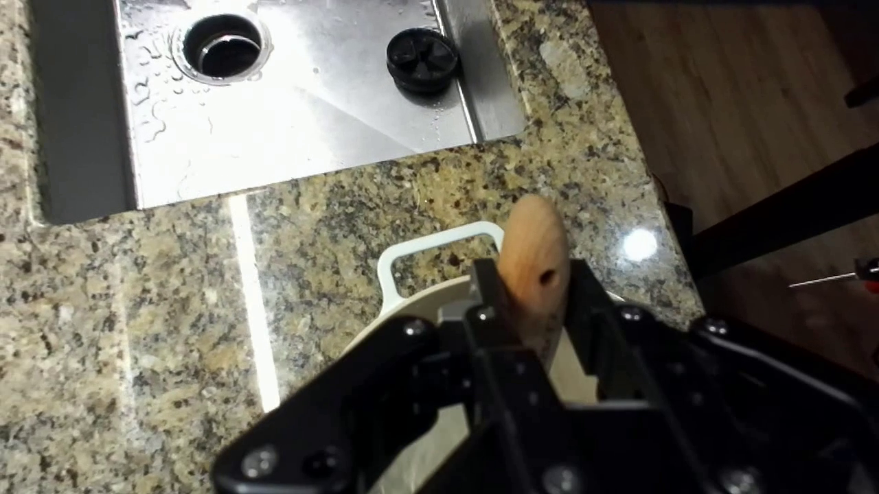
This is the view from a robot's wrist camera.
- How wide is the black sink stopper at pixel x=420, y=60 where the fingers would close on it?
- 3.3 inches
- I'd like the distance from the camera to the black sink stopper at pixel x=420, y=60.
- 23.5 inches
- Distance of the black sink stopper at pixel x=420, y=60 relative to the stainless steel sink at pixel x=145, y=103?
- 12.5 inches
